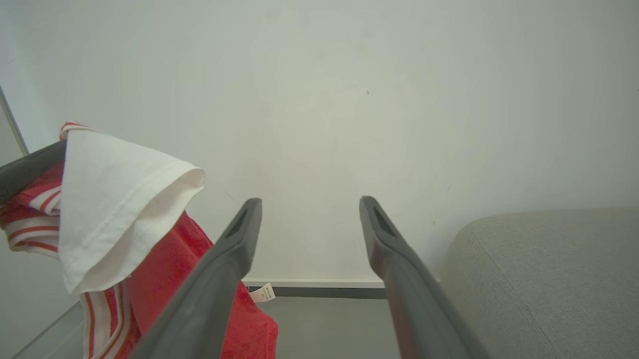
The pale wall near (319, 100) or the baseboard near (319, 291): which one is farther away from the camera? The baseboard.
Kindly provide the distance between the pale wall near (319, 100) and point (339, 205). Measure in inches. About 10.4 inches, straight-line.
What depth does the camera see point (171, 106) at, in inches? Its depth is about 24.2 inches.
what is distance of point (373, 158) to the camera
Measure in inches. About 22.9 inches.
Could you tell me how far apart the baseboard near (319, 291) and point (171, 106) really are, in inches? approx 26.4 inches
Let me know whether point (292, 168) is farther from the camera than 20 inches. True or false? true
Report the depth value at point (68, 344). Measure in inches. 27.4 inches or so.
